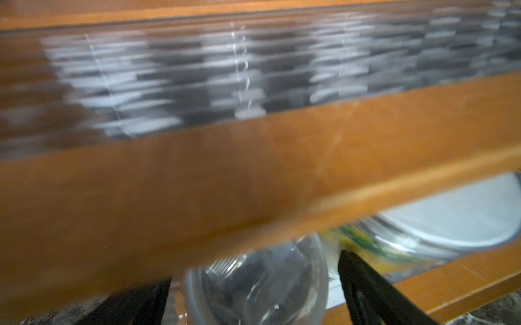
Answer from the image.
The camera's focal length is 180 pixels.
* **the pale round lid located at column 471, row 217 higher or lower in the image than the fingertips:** higher
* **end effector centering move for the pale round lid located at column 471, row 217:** right 8 cm, up 4 cm
